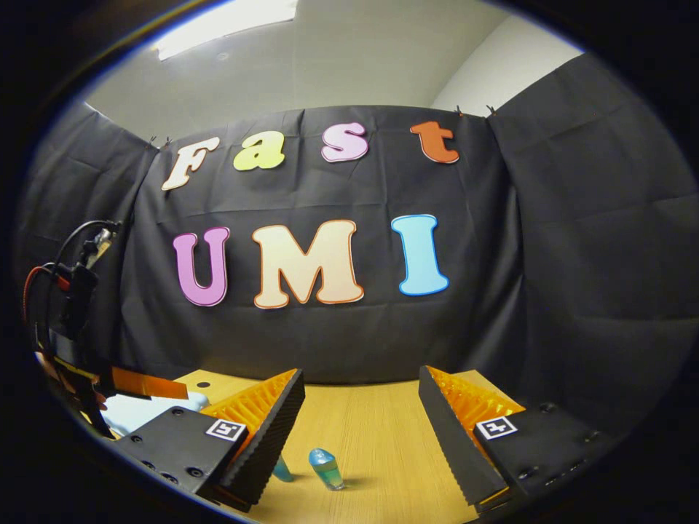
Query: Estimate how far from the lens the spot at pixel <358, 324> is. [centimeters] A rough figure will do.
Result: 73 centimeters
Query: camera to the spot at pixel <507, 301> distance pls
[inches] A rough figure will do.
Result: 30 inches
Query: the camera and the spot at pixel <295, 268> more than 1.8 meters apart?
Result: no
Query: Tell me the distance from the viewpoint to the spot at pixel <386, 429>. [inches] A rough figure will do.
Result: 18 inches
